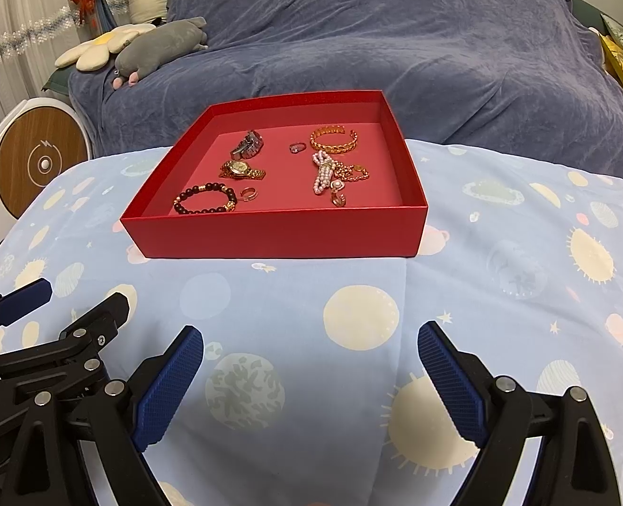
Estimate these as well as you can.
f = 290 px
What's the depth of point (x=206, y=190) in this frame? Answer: Roughly 294 millimetres from the viewpoint.
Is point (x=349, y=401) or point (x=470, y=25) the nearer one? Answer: The nearer one is point (x=349, y=401).
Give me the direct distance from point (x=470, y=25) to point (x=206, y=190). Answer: 1134 millimetres or so.
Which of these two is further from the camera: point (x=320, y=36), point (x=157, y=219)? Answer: Point (x=320, y=36) is more distant.
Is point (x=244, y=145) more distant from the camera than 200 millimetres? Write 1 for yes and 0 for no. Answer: 1
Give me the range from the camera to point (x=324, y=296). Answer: Maybe 200 millimetres.
